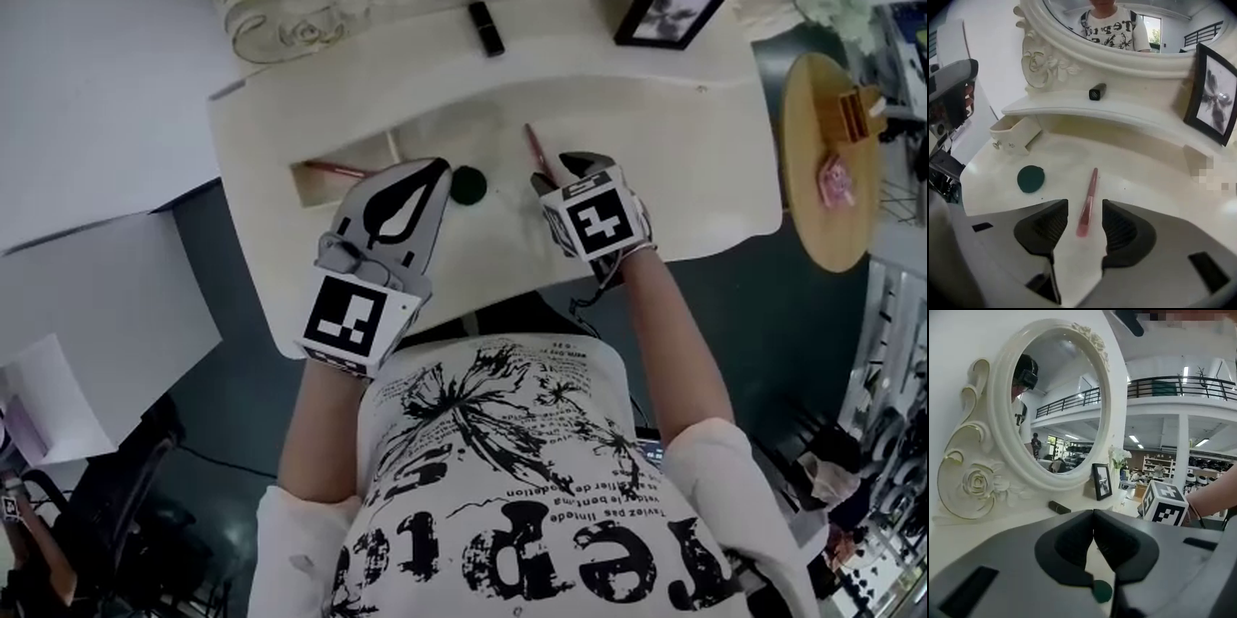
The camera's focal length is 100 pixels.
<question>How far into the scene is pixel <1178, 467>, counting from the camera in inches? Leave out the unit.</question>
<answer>67.0</answer>
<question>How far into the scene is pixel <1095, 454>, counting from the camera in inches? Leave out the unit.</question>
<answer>18.8</answer>
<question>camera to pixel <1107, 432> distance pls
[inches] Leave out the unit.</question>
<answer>20.2</answer>
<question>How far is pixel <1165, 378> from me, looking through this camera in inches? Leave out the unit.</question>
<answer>74.6</answer>
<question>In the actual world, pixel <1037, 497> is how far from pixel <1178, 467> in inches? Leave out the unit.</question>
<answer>104.5</answer>
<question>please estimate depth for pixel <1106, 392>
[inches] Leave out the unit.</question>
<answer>19.1</answer>
